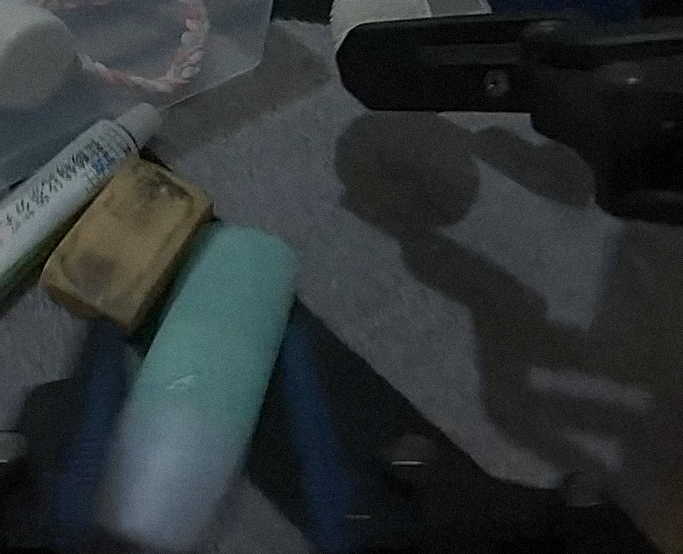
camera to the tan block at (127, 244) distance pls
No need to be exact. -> I'd say 126 millimeters.
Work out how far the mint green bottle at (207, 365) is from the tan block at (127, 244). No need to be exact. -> approx 36 millimeters
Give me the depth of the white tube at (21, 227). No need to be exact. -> Estimated at 119 millimeters.
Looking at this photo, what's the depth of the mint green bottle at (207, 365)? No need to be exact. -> 110 millimeters from the camera.
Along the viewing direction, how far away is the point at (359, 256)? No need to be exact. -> It's roughly 150 millimeters from the lens.
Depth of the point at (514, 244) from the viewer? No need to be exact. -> Looks like 165 millimeters.
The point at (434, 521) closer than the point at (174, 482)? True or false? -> true
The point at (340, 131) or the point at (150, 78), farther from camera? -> That would be the point at (340, 131).
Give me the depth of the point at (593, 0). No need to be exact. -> That's 126 millimeters.
